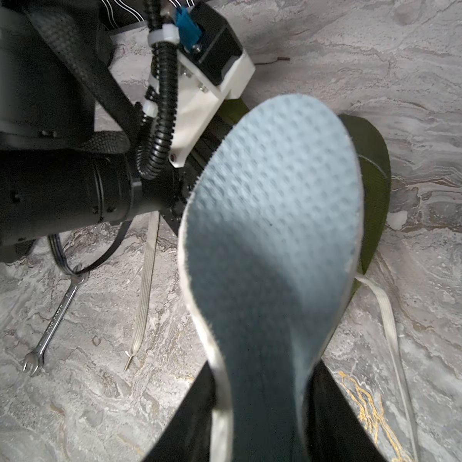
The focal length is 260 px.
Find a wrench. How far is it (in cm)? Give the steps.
Location: (34, 358)
Opposite edges: (29, 370), (77, 276)
Apparent size = √((77 − 29)² + (370 − 276)²) = 106 px
Physical size ≈ 13.5 cm
Depth = focal length × physical size / apparent size = 260 × 13.5 / 106 = 33.1 cm
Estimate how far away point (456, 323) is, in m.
0.216
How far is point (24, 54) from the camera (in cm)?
12.5
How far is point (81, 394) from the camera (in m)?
0.313
